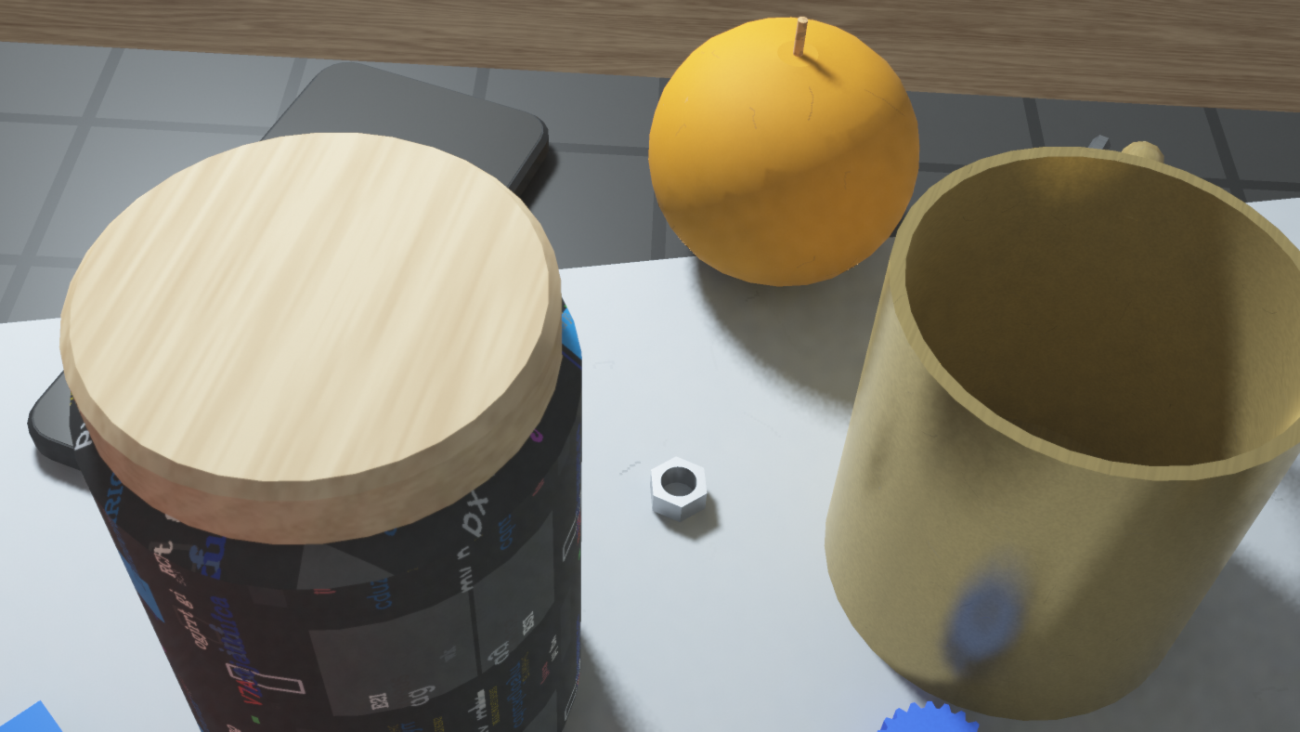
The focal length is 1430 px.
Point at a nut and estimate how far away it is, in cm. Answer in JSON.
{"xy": [682, 476], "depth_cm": 34.7}
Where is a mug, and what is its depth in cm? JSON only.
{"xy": [1083, 359], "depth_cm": 33.8}
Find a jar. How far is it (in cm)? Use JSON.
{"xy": [338, 437], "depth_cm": 20.2}
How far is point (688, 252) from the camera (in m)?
0.401
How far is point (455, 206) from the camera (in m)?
0.232
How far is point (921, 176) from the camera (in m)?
0.425
